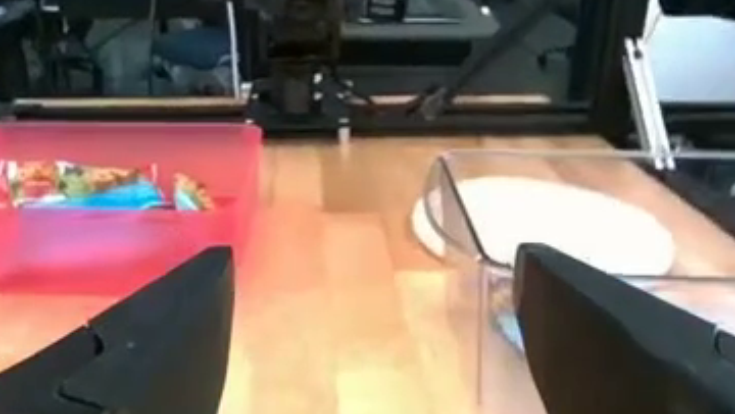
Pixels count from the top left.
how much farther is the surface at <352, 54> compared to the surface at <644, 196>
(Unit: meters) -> 0.368 meters.
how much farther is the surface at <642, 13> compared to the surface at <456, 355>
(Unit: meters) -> 0.350 meters.
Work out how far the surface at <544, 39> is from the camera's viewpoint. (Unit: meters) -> 0.821 meters.
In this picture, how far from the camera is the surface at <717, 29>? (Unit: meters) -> 0.994 meters.
